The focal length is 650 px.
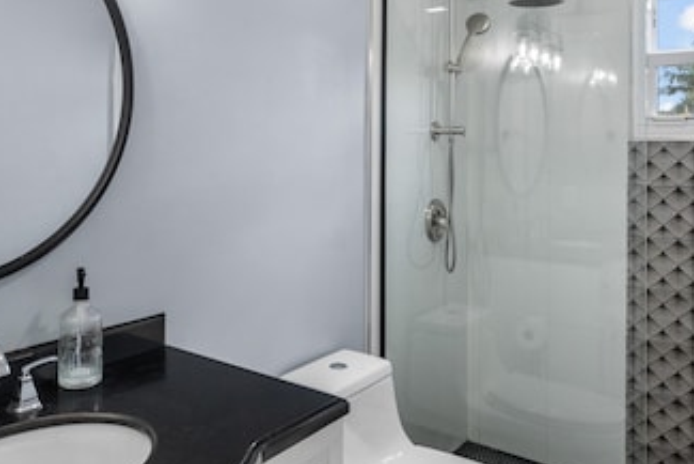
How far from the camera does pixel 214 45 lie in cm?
169

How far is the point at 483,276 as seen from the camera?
8.55 ft

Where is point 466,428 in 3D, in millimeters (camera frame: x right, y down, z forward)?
(467, 768, 2780)

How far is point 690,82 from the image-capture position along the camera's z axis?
8.62 ft

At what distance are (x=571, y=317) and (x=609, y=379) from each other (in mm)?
234

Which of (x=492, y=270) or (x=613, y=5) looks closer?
(x=613, y=5)

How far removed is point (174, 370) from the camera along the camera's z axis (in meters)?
1.47

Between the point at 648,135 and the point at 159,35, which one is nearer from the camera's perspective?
the point at 159,35

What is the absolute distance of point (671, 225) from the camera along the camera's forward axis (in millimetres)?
2691

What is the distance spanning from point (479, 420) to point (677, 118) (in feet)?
4.69

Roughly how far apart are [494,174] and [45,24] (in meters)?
1.71

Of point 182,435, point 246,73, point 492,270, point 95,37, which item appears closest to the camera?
point 182,435

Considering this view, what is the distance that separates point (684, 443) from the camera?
2.76 metres

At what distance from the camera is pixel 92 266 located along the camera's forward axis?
1448 mm

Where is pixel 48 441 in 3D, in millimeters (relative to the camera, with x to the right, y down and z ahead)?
(-546, 375, 1198)

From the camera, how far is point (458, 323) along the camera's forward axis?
107 inches

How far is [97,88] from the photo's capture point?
140 cm

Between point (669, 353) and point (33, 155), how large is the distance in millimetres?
2483

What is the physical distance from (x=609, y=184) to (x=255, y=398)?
61.1 inches

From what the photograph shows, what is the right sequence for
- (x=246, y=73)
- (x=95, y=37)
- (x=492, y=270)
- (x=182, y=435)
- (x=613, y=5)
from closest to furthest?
1. (x=182, y=435)
2. (x=95, y=37)
3. (x=246, y=73)
4. (x=613, y=5)
5. (x=492, y=270)

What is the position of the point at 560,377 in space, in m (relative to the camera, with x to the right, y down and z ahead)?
(0.76, 0.50, 2.50)

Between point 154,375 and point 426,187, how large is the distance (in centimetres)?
141

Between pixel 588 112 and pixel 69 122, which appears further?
pixel 588 112
